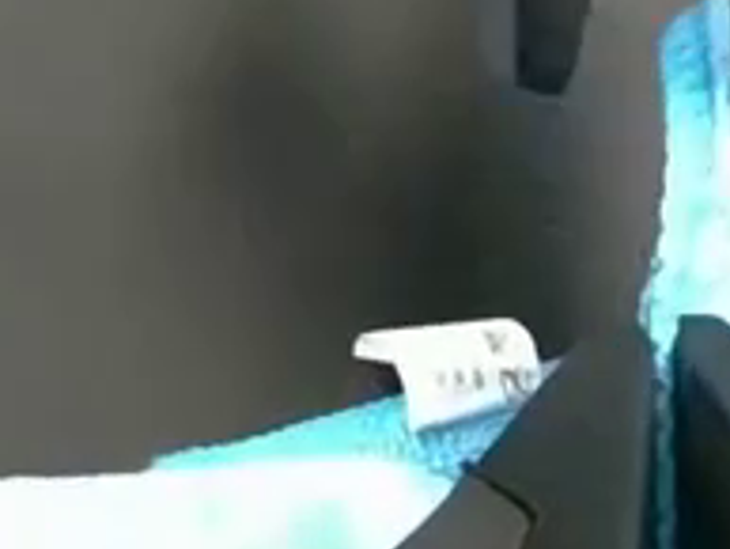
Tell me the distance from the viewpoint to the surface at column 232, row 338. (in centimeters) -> Approximately 20.0 cm.
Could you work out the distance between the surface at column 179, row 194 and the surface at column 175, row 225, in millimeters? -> Approximately 6 mm.
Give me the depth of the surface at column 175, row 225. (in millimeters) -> Approximately 208 mm.
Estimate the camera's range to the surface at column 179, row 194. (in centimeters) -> Approximately 21.1 cm.
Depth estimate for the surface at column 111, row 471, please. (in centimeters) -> Approximately 19.2 cm.
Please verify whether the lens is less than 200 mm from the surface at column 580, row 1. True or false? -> True.
